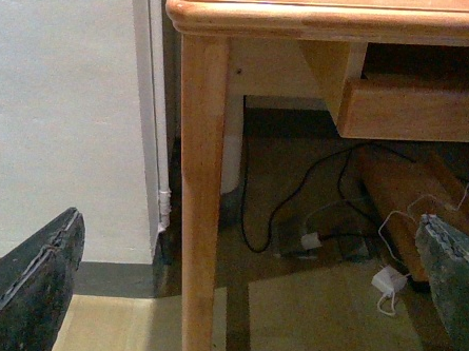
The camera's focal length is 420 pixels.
Estimate depth: the desk leg at <204, 53>.
=> 13.1 inches
In the left-right direction, how far is the desk leg at <204, 53> from the fingers?
=> left: 0.6 inches
